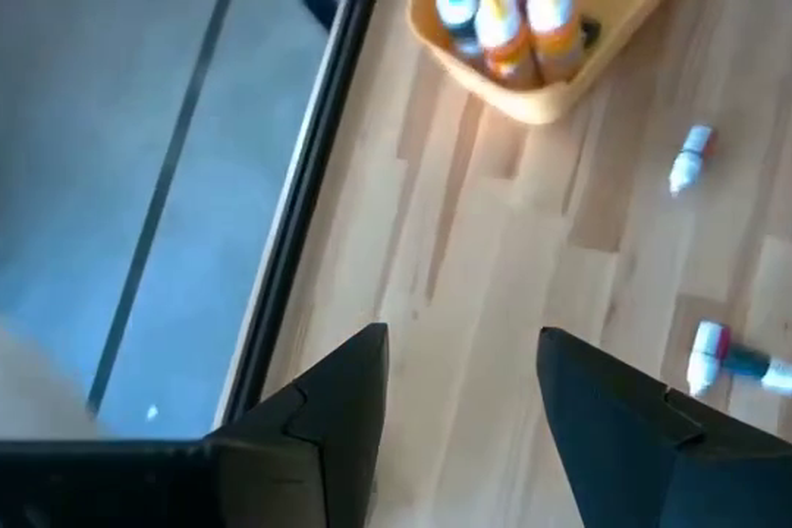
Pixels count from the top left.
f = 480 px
Current distance from fingertips to the orange bin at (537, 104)?
A: 143 millimetres
B: 287 millimetres
Answer: B
